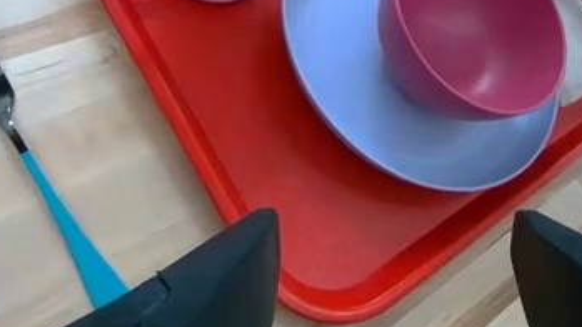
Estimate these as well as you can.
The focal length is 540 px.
Input: How far is the spot at (165,145) from where the picture was taken in mm? Leave out the unit.
Output: 361
Input: What's the camera's distance to the spot at (424,236) in mm? Leave out the unit.
Output: 399
Input: Is the distance from the camera to the spot at (55,307) greater than the distance to the spot at (469,9)? Write 1 for yes and 0 for no.
Output: 0
Input: Is the spot at (215,124) less than 210 mm away from where the picture was taken? Write 1 for yes and 0 for no.
Output: 0
